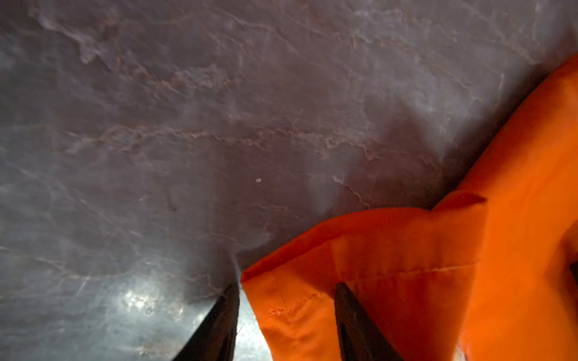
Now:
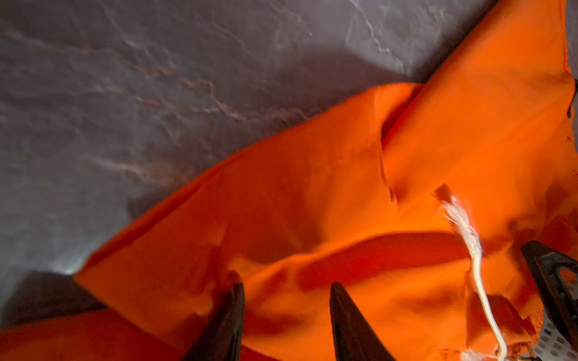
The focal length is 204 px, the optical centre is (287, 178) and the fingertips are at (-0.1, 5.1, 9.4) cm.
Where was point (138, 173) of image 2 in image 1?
[149, 352]
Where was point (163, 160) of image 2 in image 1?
[169, 339]
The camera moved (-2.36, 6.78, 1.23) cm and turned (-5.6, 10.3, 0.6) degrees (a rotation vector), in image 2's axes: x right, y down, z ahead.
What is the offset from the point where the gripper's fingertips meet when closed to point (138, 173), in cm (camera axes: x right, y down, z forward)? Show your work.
Match in image 1: (149, 352)
Lens distortion: small
Without the rotation = (149, 352) rotated by (5.6, -10.3, -0.6) degrees = (104, 344)
Parallax in y = 344 - 173 = 171 px
Pixels from centre = 344 - 178 = 166 px
Depth = (focal length * move down - pixels from centre * move ahead) / parallax = (204 * 6.78 - 166 * 1.23) / 171 = (1383.12 - 204.18) / 171 = 1178.94 / 171 = 6.9 cm
Right of the camera = (x - centre x) * depth / focal length = (138 - 287) * 6.9 / 204 = -5.0 cm
Down from the camera = (y - centre y) * depth / focal length = (173 - 178) * 6.9 / 204 = -0.2 cm
Offset = (right, down, depth) - fingertips = (-5.0, -0.2, 6.9) - (-0.1, 5.1, 9.4) = (-4.9, -5.3, -2.5) cm
Between the fingers? no
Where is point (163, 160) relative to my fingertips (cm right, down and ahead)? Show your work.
Match in image 1: (169, 339)
Lens distortion: small
Without the rotation = (169, 339) rotated by (5.6, -10.3, -0.6) degrees = (127, 328)
Parallax in y = 328 - 160 = 168 px
Pixels from centre = 328 - 178 = 150 px
Depth = (focal length * move down - pixels from centre * move ahead) / parallax = (204 * 6.78 - 150 * 1.23) / 168 = (1383.12 - 184.5) / 168 = 1198.62 / 168 = 7.1 cm
Right of the camera = (x - centre x) * depth / focal length = (163 - 287) * 7.1 / 204 = -4.3 cm
Down from the camera = (y - centre y) * depth / focal length = (160 - 178) * 7.1 / 204 = -0.6 cm
Offset = (right, down, depth) - fingertips = (-4.3, -0.6, 7.1) - (-0.1, 5.1, 9.4) = (-4.2, -5.7, -2.3) cm
Between the fingers? no
